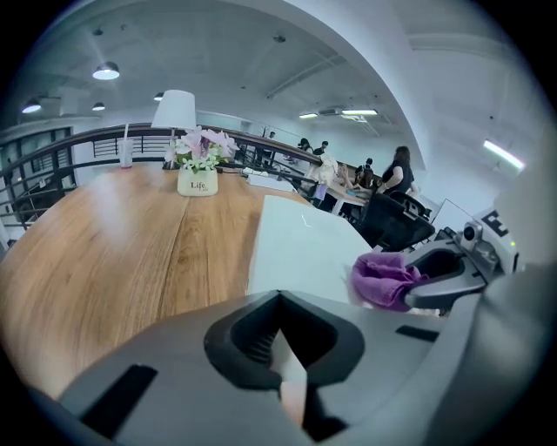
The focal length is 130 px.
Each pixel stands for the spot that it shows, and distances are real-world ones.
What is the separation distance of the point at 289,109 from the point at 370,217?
226.09 inches

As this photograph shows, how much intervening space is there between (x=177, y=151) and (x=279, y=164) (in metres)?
2.40

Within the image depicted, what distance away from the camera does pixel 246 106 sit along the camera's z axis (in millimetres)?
4045

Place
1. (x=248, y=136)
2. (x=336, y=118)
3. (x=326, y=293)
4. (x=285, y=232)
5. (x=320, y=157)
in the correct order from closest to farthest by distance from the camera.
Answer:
1. (x=326, y=293)
2. (x=285, y=232)
3. (x=248, y=136)
4. (x=320, y=157)
5. (x=336, y=118)

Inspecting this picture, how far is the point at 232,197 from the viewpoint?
1.361 feet

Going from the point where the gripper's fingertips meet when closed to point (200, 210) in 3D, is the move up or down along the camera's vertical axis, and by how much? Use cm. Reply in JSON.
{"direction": "up", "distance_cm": 9.0}

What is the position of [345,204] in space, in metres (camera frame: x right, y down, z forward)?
(0.837, -0.260, 1.533)

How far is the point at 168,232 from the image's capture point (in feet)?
0.69

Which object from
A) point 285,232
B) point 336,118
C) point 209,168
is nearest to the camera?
point 285,232

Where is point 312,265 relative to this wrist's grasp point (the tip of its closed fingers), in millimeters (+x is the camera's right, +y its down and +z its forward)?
(34, -3, 47)

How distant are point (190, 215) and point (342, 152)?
5.31 metres

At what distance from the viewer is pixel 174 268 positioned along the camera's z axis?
0.520ft

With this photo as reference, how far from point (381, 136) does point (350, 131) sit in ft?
3.75

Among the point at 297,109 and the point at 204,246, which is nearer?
the point at 204,246

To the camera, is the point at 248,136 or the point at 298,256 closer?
the point at 298,256

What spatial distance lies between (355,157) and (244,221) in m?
5.00

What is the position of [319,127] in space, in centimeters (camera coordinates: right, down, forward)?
(173.7, -406.6, 461.9)

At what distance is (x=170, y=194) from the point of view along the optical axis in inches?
12.60

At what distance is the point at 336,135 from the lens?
419.3 cm

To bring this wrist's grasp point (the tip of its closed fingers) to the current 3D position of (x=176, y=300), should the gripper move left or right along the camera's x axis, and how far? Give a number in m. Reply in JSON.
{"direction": "left", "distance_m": 0.134}

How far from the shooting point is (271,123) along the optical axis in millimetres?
4574

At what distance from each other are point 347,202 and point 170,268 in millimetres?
1574

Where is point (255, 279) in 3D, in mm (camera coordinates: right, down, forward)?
(-24, 57, 131)

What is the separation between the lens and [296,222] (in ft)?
0.78

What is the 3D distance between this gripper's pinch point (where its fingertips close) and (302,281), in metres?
0.04

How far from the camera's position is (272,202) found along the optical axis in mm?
290

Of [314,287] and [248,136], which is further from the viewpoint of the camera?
[248,136]
